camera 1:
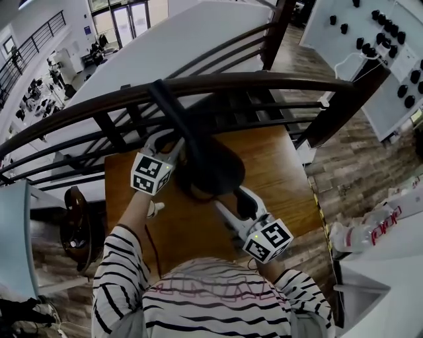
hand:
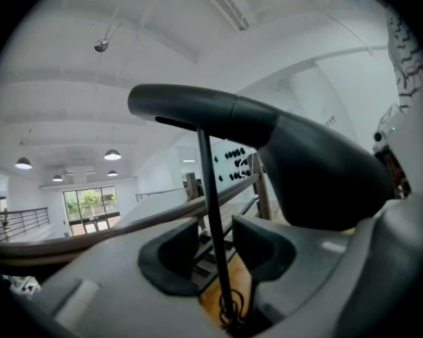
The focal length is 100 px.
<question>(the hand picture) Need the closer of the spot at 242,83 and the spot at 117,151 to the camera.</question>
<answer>the spot at 242,83</answer>
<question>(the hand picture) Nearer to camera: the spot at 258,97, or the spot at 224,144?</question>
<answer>the spot at 258,97</answer>
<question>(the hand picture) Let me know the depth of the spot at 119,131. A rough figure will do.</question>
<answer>about 10 ft</answer>
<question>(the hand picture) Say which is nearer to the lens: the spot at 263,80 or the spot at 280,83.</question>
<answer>the spot at 263,80</answer>
